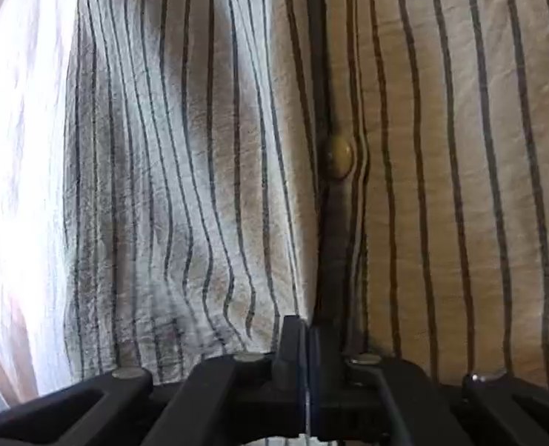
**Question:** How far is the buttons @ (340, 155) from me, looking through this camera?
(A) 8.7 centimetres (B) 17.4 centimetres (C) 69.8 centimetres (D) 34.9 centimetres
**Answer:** B

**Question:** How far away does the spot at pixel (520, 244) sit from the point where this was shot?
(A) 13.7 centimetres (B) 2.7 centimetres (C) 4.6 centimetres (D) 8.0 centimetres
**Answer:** A

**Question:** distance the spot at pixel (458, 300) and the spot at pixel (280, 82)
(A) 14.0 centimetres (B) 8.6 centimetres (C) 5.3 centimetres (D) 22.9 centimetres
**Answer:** B

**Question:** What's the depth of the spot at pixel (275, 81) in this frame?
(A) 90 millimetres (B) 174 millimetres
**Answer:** B

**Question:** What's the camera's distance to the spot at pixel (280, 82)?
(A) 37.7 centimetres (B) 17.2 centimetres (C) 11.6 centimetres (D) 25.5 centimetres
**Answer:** B

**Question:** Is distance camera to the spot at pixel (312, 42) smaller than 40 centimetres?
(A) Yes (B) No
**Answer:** A

